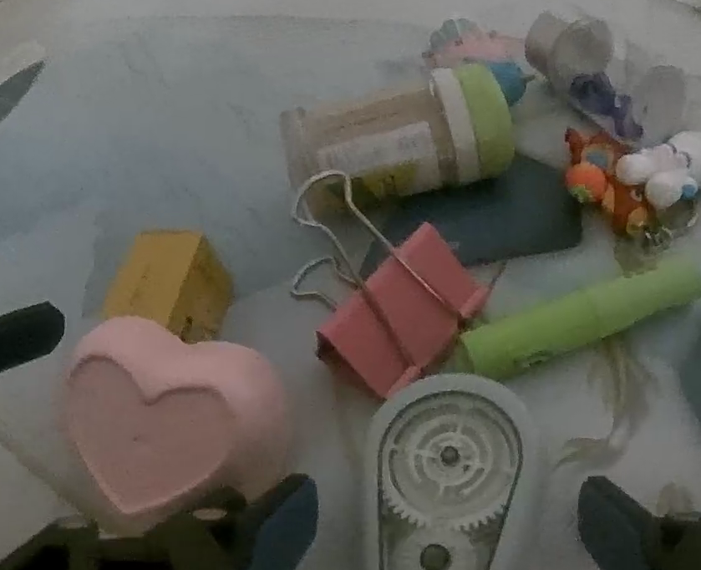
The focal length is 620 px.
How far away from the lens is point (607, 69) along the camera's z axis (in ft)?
0.84

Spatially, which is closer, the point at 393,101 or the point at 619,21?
the point at 393,101

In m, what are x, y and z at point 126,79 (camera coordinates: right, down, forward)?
(-0.143, -0.129, 0.359)

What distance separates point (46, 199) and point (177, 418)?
0.642 ft

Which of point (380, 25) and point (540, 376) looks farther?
point (380, 25)

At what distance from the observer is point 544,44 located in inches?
10.30

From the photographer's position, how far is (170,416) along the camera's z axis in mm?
164

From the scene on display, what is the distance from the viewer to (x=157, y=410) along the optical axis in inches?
6.51

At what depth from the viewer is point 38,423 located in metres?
0.21

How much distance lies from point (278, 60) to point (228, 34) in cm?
6.4

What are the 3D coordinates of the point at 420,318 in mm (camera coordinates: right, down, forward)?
(21, 10, 185)

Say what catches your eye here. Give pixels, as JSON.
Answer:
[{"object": "tape dispenser", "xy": [444, 508]}]

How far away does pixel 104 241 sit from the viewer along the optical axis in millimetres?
261

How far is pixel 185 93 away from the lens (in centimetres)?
32.5

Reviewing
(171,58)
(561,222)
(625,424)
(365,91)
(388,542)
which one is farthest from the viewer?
(171,58)

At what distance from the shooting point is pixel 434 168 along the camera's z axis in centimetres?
22.4

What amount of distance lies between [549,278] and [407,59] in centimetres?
15.3

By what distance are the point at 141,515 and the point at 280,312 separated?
0.268 feet
